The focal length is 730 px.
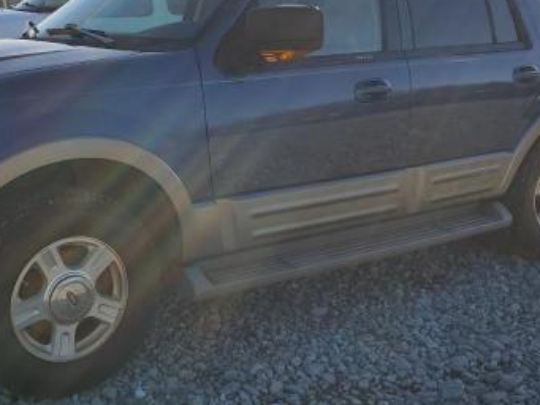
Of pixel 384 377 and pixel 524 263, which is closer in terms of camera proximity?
pixel 384 377

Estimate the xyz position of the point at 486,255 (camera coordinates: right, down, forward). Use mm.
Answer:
(1368, 332, 4865)

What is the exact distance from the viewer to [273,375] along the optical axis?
3.26m

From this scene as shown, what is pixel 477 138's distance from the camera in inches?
163

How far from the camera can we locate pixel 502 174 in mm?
4336

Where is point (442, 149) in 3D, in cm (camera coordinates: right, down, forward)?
(90, -28, 397)

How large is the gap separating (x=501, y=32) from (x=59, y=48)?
2.52m

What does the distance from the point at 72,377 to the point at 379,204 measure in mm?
1735

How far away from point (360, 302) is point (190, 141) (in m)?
1.54

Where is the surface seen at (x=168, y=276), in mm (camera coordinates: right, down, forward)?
(-448, 325, 3200)

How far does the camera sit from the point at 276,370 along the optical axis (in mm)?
3302

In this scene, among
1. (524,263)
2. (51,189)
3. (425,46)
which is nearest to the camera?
(51,189)

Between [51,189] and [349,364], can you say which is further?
[349,364]

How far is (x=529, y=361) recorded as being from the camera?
3.55 metres

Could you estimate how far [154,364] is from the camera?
3.31 metres

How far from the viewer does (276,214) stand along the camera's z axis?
3.34m

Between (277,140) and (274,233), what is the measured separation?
0.43m

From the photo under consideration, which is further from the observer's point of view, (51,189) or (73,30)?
(73,30)

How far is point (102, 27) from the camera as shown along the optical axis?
11.4 ft

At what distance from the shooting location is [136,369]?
326 cm

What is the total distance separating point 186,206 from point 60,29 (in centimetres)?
126

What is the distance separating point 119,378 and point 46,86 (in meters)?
1.32

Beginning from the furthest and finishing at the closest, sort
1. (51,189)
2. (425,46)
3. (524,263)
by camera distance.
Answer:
(524,263)
(425,46)
(51,189)
